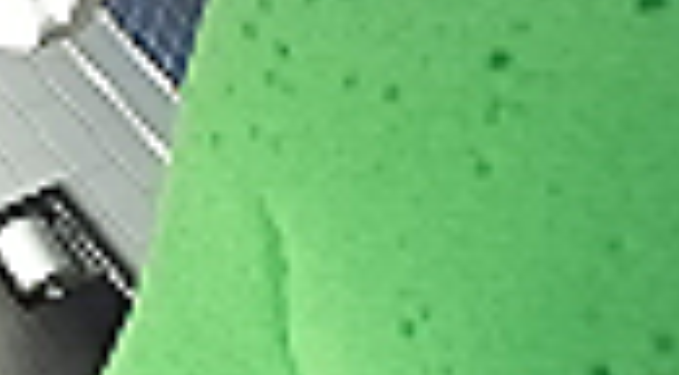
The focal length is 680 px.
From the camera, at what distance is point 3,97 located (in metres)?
1.13

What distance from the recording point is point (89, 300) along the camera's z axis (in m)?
1.00

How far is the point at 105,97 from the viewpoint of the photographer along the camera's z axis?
3.914ft

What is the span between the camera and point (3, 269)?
978mm

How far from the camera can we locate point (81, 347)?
0.96 metres

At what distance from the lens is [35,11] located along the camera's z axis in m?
0.69

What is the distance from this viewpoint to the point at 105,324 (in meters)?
0.99

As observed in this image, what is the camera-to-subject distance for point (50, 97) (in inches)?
45.60

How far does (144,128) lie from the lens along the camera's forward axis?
1179 mm

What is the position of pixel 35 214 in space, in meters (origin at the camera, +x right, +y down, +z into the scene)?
(-0.471, 0.042, 1.033)
